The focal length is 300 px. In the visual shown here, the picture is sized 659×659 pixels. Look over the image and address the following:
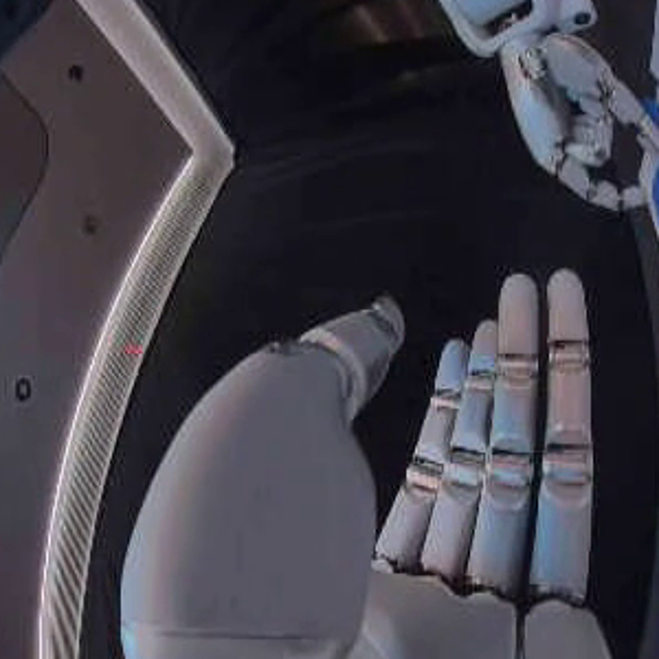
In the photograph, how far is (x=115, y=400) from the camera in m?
1.151

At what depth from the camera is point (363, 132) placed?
44.78 inches

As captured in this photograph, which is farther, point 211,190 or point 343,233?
point 211,190

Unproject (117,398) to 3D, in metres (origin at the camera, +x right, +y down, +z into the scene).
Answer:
(-0.975, 0.209, 1.158)

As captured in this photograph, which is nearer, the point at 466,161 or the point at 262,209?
the point at 466,161

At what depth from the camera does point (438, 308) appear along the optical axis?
669 mm

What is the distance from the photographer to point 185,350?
3.567 ft

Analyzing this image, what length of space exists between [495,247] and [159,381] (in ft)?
4.041

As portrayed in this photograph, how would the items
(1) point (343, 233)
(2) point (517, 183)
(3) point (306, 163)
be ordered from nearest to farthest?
(2) point (517, 183), (1) point (343, 233), (3) point (306, 163)

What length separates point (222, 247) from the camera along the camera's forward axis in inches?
49.99

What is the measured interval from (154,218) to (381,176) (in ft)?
3.867

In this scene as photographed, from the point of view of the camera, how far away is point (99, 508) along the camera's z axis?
102.3 cm

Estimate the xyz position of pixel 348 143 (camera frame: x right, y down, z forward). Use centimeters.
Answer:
(6.5, -61.1, 115.2)

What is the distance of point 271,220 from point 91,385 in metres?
0.987

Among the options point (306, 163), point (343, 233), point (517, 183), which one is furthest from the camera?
point (306, 163)

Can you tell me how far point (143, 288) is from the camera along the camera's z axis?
1.309 m

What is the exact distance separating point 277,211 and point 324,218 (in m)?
0.257

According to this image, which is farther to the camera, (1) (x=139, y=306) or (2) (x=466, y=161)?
(1) (x=139, y=306)

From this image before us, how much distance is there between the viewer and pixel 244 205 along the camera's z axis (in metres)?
1.338

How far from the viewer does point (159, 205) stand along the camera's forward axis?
1.443m

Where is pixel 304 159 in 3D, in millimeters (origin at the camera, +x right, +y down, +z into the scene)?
(-117, -602, 1257)

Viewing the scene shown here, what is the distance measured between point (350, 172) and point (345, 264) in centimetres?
36.6

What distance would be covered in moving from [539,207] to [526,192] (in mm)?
58
